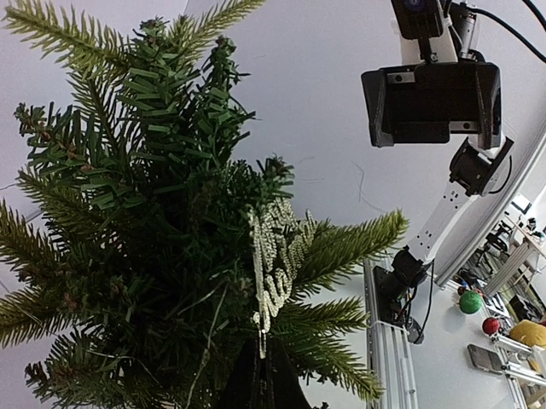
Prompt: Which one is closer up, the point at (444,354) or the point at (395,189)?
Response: The point at (444,354)

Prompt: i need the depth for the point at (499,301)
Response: About 110.2 in

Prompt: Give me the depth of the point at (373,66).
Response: About 24.4 in

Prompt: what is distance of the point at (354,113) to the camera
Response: About 26.8 in

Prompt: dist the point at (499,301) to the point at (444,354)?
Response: About 141.8 in

